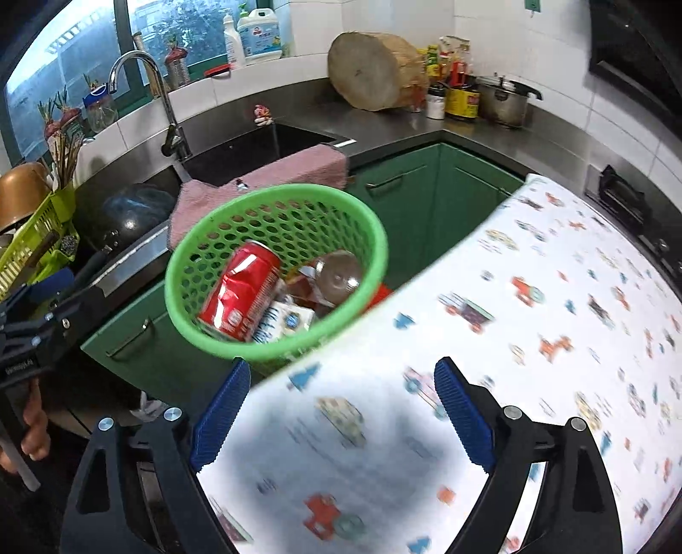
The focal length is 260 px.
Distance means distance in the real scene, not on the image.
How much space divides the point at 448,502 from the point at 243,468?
0.156 m

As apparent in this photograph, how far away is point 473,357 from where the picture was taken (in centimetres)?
20.2

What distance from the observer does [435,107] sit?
647 mm

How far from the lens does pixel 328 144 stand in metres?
0.510

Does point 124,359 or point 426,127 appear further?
point 426,127

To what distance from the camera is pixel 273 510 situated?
0.137 m

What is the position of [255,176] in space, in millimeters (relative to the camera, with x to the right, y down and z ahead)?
(-161, -217, 451)

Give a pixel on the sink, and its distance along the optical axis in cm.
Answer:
(256, 145), 71.7 cm

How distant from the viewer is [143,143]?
534 millimetres

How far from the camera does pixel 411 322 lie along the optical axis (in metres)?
0.230

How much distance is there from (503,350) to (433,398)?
0.083m

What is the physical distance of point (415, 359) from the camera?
20.8 cm

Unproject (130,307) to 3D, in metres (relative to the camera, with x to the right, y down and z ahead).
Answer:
(-0.369, 0.029, 0.353)

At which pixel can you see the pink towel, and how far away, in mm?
(264, 179), 441 mm

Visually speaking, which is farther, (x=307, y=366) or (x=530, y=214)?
(x=530, y=214)

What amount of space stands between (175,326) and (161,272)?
204mm

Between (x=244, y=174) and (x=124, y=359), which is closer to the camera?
(x=124, y=359)

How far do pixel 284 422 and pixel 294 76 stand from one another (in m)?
1.041

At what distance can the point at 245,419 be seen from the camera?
18.4cm
